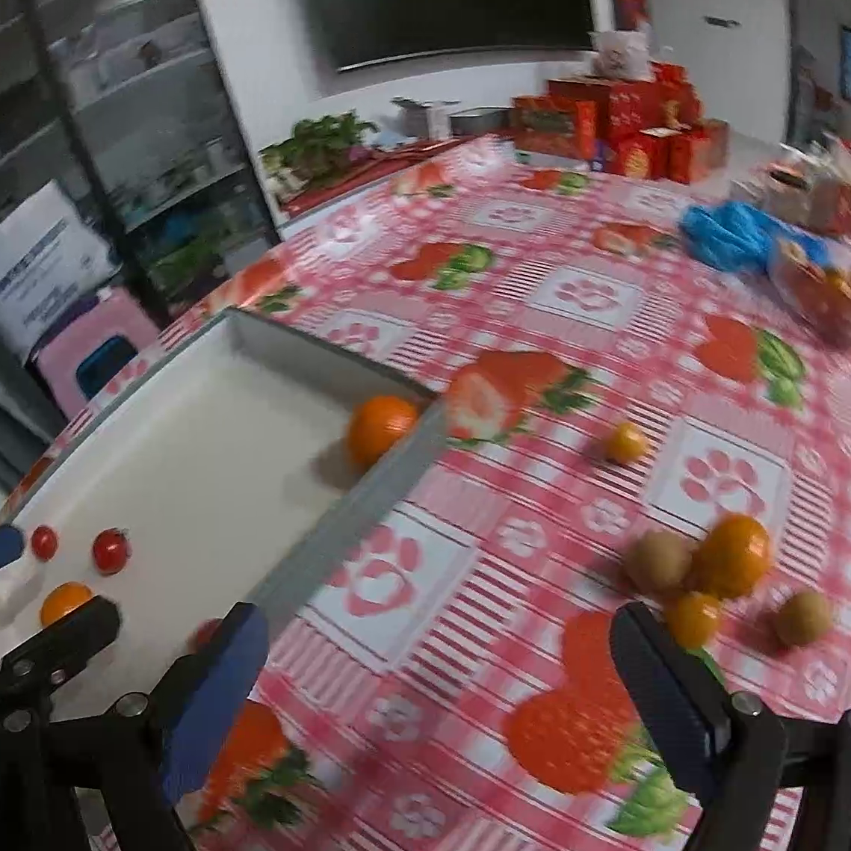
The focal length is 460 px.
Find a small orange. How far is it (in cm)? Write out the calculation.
Position in the image: (380, 420)
Endpoints: (348, 451), (404, 400)
Size in pixels = sqrt((404 - 348)^2 + (451 - 400)^2) = 76 px
True size: about 3.5 cm
Depth = focal length * true size / size in pixels = 460 * 3.5 / 76 = 21.2 cm
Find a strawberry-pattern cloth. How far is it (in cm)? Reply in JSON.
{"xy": [430, 777], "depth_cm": 14.7}
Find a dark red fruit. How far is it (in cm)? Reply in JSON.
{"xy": [110, 548], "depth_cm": 20.4}
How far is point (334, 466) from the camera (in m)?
0.238
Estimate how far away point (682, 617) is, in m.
0.151
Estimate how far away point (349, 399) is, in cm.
26.1
